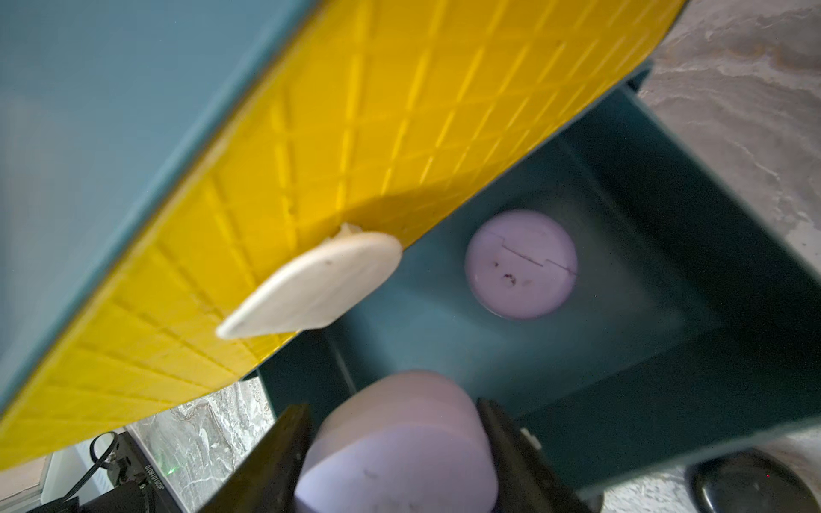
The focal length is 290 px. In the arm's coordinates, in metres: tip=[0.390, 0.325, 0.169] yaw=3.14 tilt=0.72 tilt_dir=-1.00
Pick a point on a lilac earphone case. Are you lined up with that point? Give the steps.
Lilac earphone case: at (395, 443)
Spot straight below the gripper: (396, 416)
Error right in the image ~ 0.013 m
Error up in the image ~ 0.007 m (as if seen from straight overhead; perspective puts the point's pixel below the landing spot)
Image right, in the arm's axes = (cos(yaw), sin(yaw)) = (cos(3.14), sin(3.14)) = (-1.000, 0.002)
Image up, in the arm's axes = (-sin(yaw), cos(yaw)) = (-0.002, -1.000)
Move = error right * image right + error up * image up = 0.013 * (-1.000, 0.002) + 0.007 * (-0.002, -1.000) = (-0.013, -0.007) m
New position = tip + move = (0.390, 0.325) + (-0.013, -0.007) = (0.377, 0.318) m
Length of the move = sqrt((-0.013)**2 + (-0.007)**2) = 0.015 m
Lined up (within 0.02 m)? 0.015 < 0.02, so yes
